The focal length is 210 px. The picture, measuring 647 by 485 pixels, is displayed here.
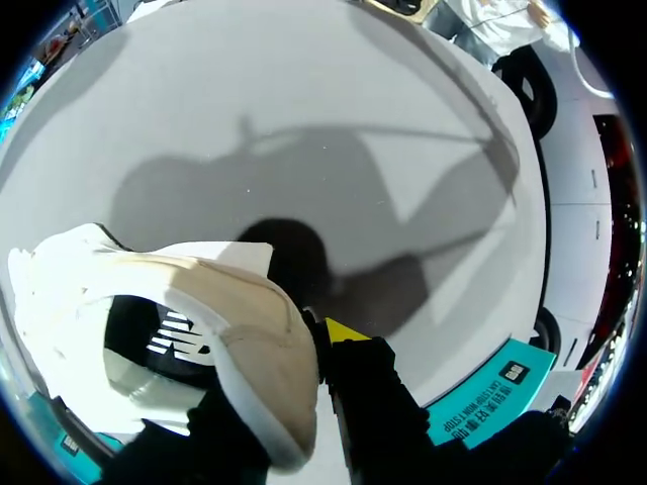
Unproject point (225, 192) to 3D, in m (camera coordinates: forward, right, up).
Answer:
(0.138, -0.064, 0.035)

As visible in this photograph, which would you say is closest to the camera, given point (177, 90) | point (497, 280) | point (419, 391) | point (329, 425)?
point (177, 90)

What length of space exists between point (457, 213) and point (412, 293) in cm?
10.4

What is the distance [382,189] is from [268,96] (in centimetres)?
12.3

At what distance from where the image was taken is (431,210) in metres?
0.187

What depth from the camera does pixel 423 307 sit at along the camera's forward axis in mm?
191

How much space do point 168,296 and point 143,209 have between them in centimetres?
10.2

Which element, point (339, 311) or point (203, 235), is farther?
point (339, 311)

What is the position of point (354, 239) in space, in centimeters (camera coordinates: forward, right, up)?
(16.6, 2.9, 0.2)

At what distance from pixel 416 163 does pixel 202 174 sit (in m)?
0.185

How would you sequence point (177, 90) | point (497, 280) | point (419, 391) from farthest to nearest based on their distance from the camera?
point (497, 280), point (419, 391), point (177, 90)

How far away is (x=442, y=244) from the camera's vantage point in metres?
0.194

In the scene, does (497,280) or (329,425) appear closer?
(329,425)

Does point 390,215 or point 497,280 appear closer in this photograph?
point 390,215

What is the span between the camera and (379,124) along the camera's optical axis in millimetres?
168

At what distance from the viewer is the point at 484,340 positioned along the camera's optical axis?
0.243m

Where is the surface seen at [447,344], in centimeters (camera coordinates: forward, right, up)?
(21.0, 16.4, -12.8)

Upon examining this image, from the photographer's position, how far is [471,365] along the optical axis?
239mm

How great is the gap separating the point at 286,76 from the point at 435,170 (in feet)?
0.556

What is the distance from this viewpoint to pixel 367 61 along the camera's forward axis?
0.532ft

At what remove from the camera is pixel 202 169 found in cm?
13.2

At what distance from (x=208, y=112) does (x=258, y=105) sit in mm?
40

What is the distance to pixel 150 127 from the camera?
0.115m
